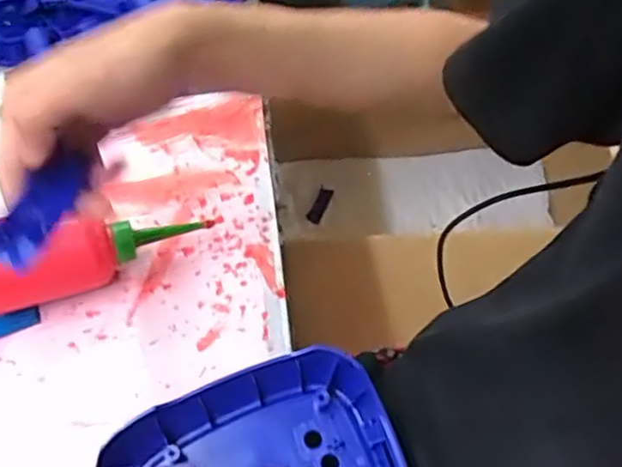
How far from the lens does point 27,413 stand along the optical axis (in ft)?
1.50

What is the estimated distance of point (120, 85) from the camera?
347 mm

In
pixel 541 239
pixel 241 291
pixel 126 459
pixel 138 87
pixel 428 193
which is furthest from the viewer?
pixel 428 193

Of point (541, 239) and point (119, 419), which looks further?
point (541, 239)

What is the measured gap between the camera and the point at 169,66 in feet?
1.21

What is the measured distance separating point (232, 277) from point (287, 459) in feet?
0.46

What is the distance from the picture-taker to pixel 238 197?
540 mm

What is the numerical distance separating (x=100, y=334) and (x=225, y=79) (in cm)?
21.1

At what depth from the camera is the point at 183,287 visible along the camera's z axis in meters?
0.50

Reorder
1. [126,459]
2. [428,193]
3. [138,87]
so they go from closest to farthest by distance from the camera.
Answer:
[138,87]
[126,459]
[428,193]

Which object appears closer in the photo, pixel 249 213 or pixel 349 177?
pixel 249 213

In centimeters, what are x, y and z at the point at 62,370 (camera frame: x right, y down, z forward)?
(-17.4, 9.6, 47.3)

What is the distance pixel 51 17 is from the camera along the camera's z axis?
0.60m

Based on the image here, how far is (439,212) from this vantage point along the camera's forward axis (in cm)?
138.4

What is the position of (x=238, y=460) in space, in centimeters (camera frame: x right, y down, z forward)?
(-4.6, 14.5, 43.6)

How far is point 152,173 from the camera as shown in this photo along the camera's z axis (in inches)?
21.92

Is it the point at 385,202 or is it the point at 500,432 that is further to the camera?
the point at 385,202

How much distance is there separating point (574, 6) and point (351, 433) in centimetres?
28.1

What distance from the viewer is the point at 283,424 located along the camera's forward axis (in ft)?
1.47

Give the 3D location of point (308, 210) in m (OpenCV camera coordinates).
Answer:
(-0.005, -0.046, 1.387)

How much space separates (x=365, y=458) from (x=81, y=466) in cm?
18.5

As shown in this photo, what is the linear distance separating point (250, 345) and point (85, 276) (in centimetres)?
12.7

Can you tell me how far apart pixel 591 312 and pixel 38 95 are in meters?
0.27
